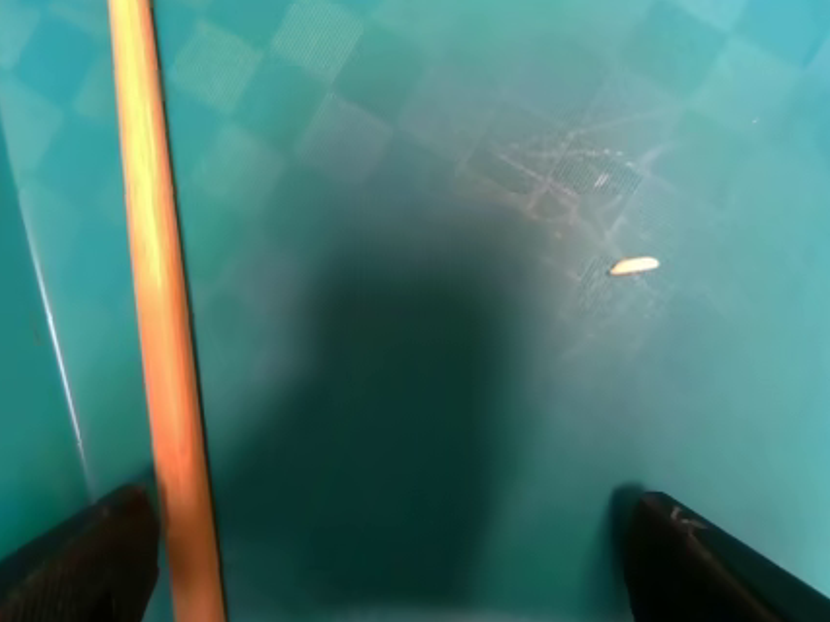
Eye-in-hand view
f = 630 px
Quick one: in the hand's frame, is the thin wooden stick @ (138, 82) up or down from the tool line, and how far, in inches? up by 2.3 inches
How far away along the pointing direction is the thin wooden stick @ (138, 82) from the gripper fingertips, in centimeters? about 3.9 centimeters
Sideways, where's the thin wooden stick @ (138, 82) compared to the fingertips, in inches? left by 1.6 inches
